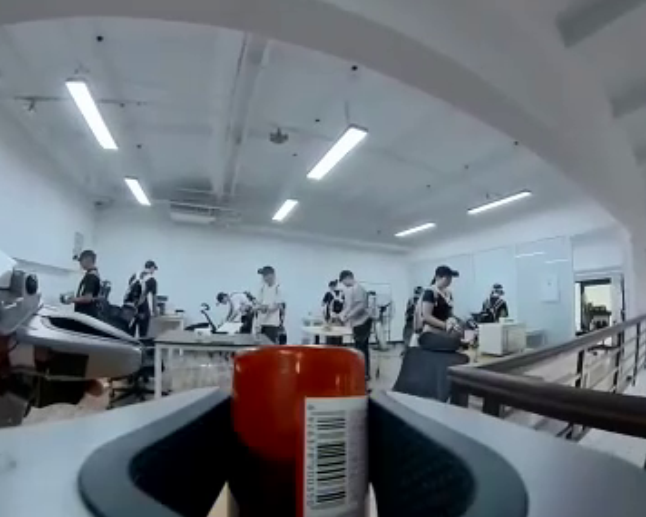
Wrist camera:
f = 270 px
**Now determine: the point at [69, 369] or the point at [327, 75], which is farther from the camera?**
the point at [327, 75]

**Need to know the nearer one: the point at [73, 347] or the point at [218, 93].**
the point at [73, 347]

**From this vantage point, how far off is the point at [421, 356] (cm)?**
197 cm

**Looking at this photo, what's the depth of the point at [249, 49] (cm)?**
227 cm

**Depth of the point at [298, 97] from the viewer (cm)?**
325 cm

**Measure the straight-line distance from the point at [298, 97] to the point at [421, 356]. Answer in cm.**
329 cm

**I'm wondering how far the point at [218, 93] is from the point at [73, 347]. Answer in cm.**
353 cm

